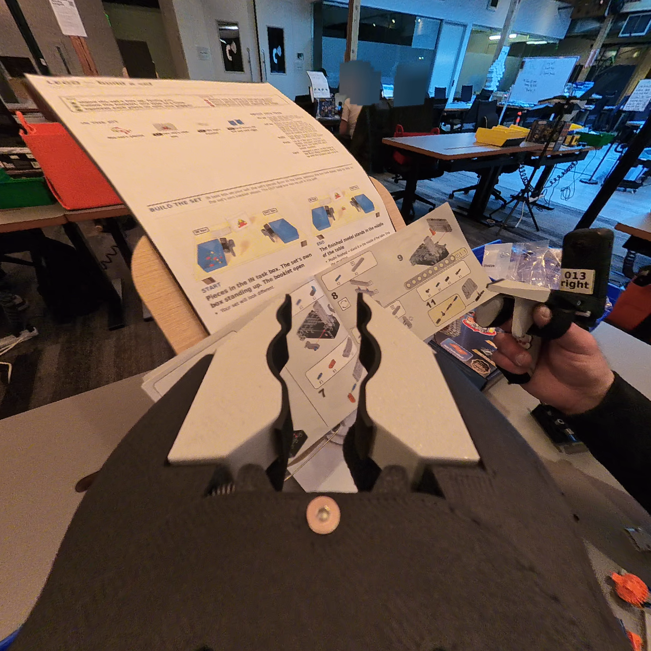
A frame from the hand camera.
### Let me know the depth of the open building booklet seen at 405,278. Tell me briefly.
Approximately 0.31 metres.

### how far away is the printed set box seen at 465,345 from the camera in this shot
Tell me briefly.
About 0.50 metres from the camera.

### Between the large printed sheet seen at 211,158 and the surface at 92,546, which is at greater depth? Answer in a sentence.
The large printed sheet seen at 211,158 is more distant.

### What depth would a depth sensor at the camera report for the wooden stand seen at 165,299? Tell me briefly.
Roughly 0.21 metres from the viewpoint.

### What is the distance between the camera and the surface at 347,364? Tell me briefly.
0.26 metres from the camera.

